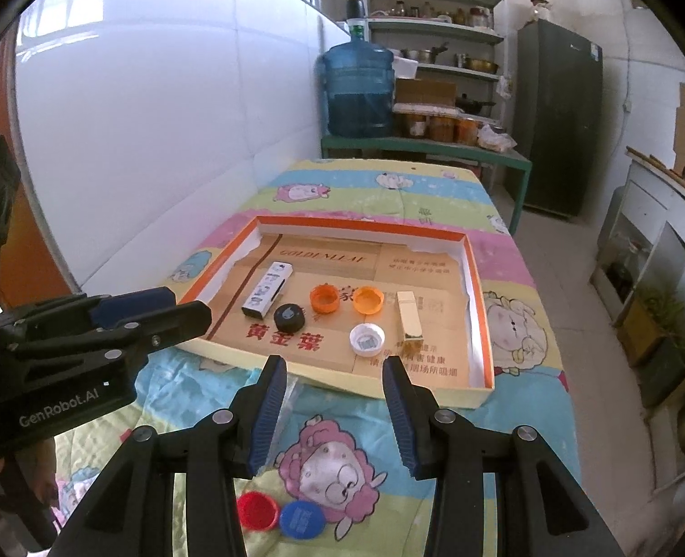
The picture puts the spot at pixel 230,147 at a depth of 47 cm.
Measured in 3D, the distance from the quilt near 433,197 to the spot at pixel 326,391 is 44 cm.
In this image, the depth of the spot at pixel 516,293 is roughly 30 cm.
